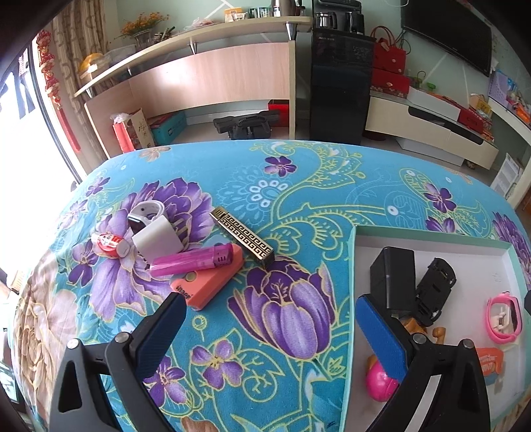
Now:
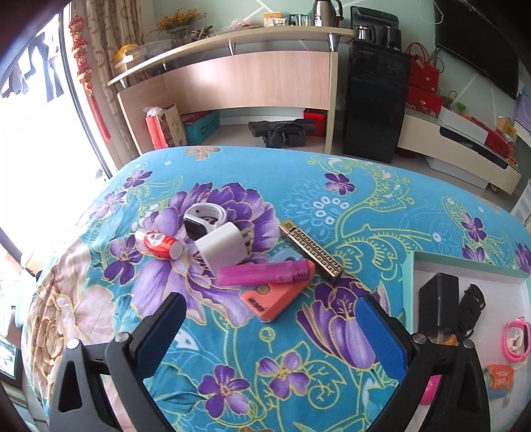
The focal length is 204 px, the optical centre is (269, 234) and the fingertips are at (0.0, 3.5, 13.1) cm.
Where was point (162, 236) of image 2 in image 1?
[111, 236]
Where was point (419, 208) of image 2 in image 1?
[371, 182]
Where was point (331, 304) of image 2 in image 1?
[263, 289]
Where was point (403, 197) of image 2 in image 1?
[352, 172]
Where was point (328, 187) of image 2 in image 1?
[267, 170]
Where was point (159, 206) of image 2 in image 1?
[112, 209]
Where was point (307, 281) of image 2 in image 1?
[234, 266]
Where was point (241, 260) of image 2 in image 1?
[177, 251]
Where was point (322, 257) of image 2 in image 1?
[249, 240]
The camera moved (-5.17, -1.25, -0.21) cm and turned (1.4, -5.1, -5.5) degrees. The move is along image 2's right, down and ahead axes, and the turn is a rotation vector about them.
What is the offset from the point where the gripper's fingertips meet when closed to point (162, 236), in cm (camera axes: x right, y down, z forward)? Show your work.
Match in image 1: (111, 236)
Lens distortion: too large to triangulate
Depth by eye ~ 21.9 cm
Right of the camera ~ -12.7 cm
Down from the camera ~ 0.2 cm
From the fingertips = (right, down, depth) - fingertips = (-12.7, 0.2, 21.9) - (0.0, 3.5, 13.1) = (-12.7, -3.3, 8.8) cm
Would the fingertips close on that exact spot? no
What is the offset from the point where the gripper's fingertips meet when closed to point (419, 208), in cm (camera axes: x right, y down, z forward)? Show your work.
Match in image 1: (371, 182)
Lens distortion: too large to triangulate
Depth by eye ~ 23.3 cm
Right of the camera ~ 21.6 cm
Down from the camera ~ -3.7 cm
From the fingertips = (right, down, depth) - fingertips = (21.6, -3.7, 23.3) - (0.0, 3.5, 13.1) = (21.6, -7.2, 10.2) cm
Would the fingertips close on that exact spot? no
